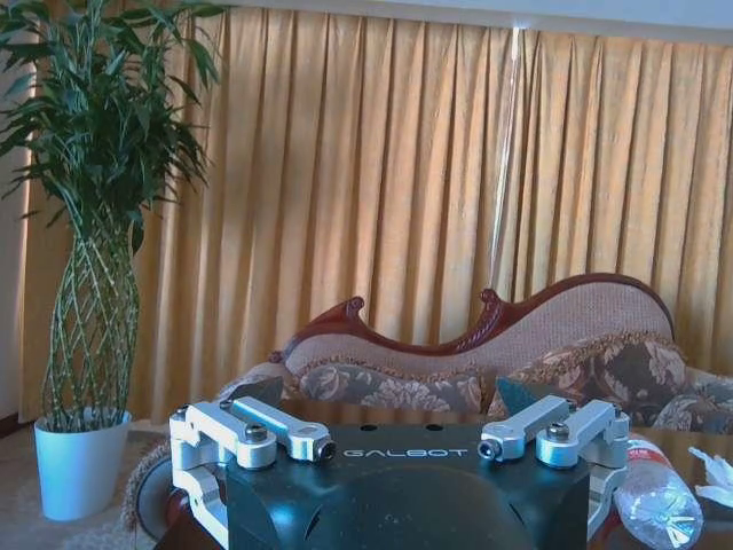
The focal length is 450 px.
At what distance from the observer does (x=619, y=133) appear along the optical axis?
245.4cm

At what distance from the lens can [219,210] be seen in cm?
242.9

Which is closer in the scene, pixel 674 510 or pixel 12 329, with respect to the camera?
pixel 674 510

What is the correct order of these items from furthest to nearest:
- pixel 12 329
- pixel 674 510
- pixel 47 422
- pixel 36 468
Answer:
pixel 12 329 → pixel 36 468 → pixel 47 422 → pixel 674 510

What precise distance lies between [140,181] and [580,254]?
219.0cm

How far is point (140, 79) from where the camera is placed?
178.0 centimetres

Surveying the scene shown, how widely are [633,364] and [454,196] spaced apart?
47.67 inches

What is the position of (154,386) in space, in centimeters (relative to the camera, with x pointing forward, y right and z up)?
(243.7, -116.3, -57.1)

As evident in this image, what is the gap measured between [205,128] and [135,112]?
29.92 inches

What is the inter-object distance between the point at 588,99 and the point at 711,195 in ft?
2.836

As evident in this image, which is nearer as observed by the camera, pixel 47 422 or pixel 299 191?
pixel 47 422

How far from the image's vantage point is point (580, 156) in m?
2.457

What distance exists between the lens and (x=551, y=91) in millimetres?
2439

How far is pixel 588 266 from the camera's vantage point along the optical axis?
8.035 feet

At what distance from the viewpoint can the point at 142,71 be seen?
1.775m

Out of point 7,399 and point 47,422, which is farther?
point 7,399

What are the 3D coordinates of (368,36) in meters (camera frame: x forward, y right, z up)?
(2.401, 0.000, 1.315)

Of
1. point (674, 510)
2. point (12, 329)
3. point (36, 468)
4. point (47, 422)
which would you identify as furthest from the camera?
point (12, 329)

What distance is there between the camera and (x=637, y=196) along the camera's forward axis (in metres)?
2.462

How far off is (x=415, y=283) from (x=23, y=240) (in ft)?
6.891

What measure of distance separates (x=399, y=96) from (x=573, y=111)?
3.142 ft

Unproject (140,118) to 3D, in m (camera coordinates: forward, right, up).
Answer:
(1.537, -0.783, 0.560)

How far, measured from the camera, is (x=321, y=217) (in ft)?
8.013
